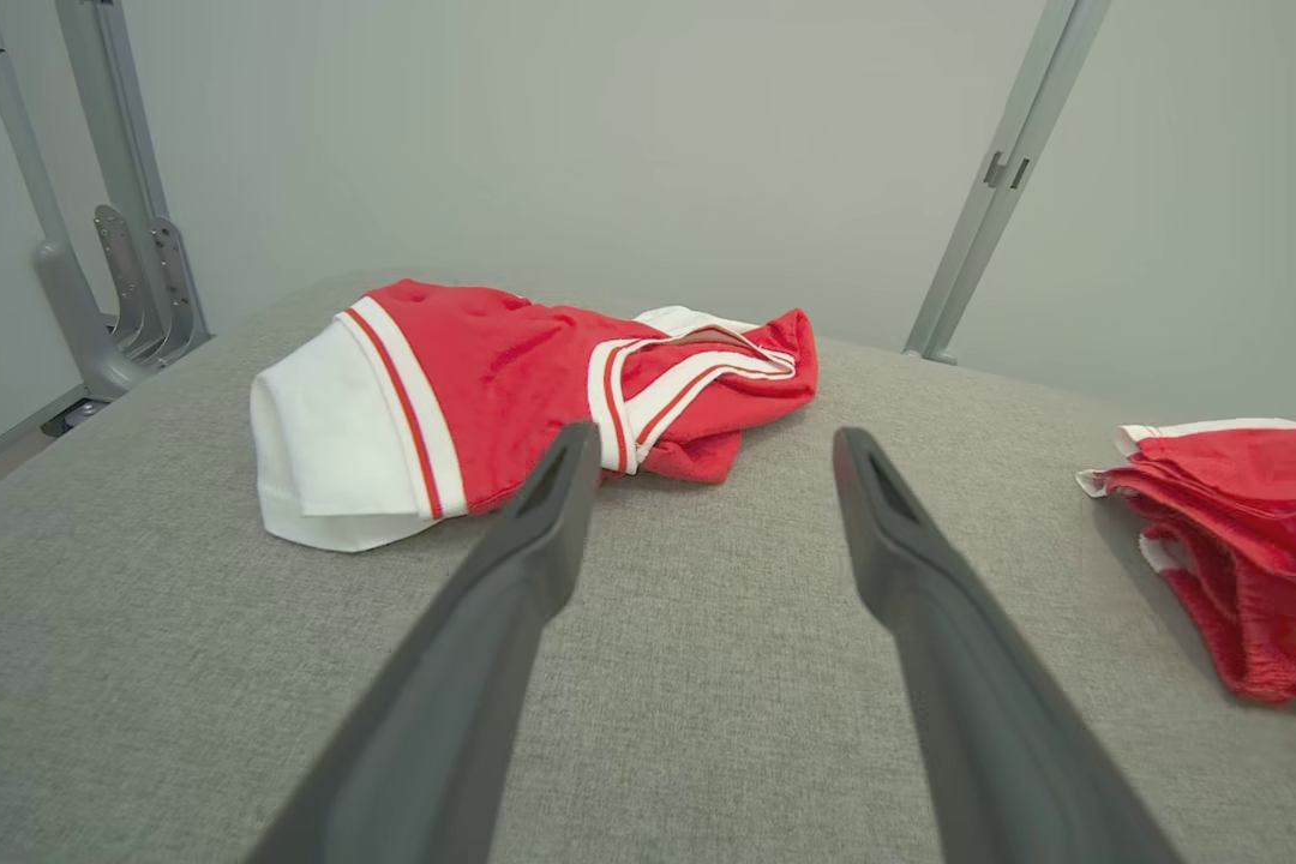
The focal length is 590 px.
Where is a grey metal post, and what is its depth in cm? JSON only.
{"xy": [108, 376], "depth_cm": 63.8}
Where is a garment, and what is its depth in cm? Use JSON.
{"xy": [413, 412], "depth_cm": 22.3}
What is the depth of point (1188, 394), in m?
0.82
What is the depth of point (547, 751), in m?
0.17
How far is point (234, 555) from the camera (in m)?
0.21
